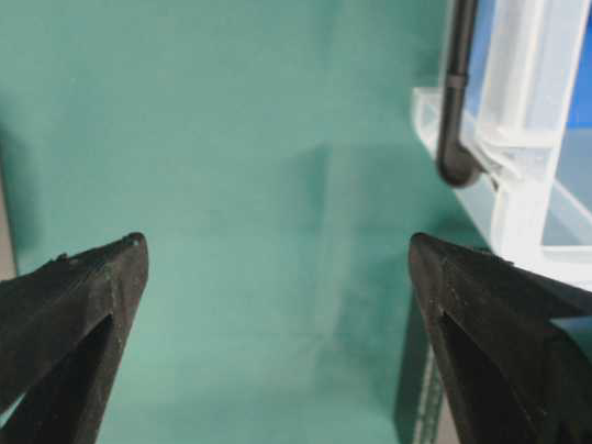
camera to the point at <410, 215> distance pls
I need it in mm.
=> Depth: 433 millimetres.
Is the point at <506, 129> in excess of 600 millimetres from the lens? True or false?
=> false
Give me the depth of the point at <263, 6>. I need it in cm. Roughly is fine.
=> About 37 centimetres.
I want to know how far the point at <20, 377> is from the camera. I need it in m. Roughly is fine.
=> Roughly 0.10 metres from the viewpoint.
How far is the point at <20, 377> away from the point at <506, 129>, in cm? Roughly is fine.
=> roughly 19 centimetres
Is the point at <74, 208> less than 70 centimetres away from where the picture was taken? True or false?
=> true
